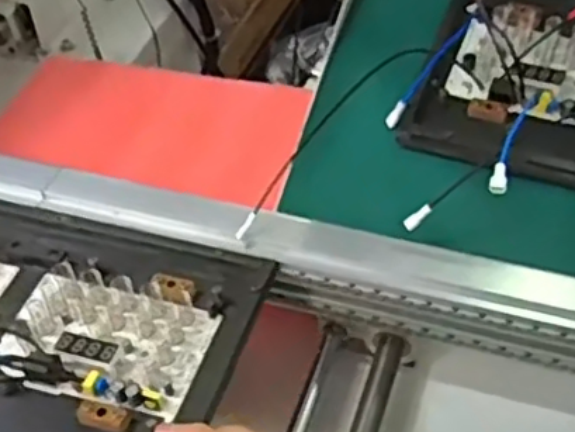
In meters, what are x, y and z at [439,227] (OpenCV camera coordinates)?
(0.114, 0.011, 0.599)

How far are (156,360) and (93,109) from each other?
39.9 cm

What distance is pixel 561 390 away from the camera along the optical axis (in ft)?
2.06

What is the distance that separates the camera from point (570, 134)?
0.64 metres

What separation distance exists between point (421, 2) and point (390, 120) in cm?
12.0

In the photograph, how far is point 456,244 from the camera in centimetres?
59.8

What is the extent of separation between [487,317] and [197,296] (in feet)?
0.67

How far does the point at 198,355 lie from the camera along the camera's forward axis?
0.54m

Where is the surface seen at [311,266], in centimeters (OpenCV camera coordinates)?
(1.9, 3.9, 58.8)

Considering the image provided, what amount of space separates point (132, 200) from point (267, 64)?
94.2 cm

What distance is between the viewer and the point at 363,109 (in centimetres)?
66.4

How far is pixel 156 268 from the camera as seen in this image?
592 mm

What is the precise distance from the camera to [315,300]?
60.7 cm

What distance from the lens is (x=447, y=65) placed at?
26.02 inches

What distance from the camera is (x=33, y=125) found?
2.824 feet

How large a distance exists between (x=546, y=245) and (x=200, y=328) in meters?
0.26

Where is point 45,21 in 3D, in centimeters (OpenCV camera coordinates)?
(-27.4, -21.6, 97.5)
